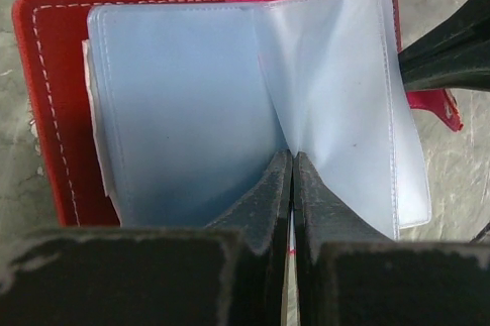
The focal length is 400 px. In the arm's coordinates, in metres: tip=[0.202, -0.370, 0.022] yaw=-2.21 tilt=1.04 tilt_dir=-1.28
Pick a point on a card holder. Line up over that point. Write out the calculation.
Card holder: at (209, 87)
Spot straight below the gripper: (300, 162)
Error right in the image ~ -0.040 m
Error up in the image ~ 0.030 m
Image right, in the arm's axes = (cos(yaw), sin(yaw)) = (cos(-2.21), sin(-2.21)) = (-0.597, -0.803)
Image up, in the arm's axes = (-sin(yaw), cos(yaw)) = (0.803, -0.597)
Move = error right * image right + error up * image up = -0.040 * (-0.597, -0.803) + 0.030 * (0.803, -0.597) = (0.048, 0.014) m
Target = tip + move = (0.202, -0.370) + (0.048, 0.014) = (0.250, -0.356) m
Length of the move = sqrt(0.048**2 + 0.014**2) = 0.050 m
Lined up before the move (within 0.02 m)? 0.050 >= 0.02, so no
